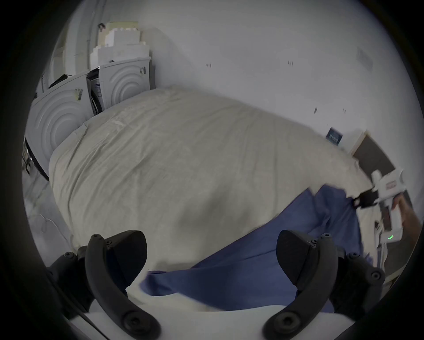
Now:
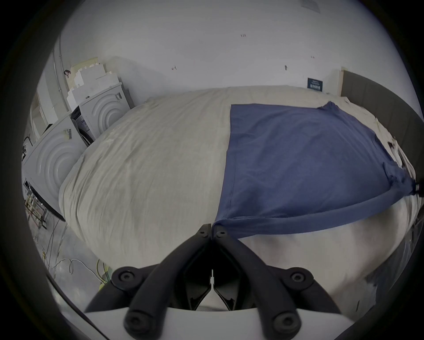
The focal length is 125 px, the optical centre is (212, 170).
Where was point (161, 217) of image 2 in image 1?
[168, 258]
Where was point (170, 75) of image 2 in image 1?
[202, 70]
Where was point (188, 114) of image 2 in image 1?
[211, 135]
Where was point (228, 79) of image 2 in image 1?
[257, 98]
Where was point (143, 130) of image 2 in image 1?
[158, 132]
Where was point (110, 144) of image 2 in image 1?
[118, 129]
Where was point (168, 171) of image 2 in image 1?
[180, 209]
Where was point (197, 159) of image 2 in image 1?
[211, 206]
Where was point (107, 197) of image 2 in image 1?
[108, 208]
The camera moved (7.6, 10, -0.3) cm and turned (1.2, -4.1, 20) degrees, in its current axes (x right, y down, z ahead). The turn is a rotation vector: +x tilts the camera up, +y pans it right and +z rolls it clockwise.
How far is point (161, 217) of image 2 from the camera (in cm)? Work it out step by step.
Match in image 1: (168, 258)
Lens distortion: too large to triangulate
Depth ≈ 18.5 cm
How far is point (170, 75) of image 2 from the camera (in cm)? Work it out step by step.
Match in image 1: (202, 70)
Lens distortion: too large to triangulate
Depth ≈ 91.0 cm
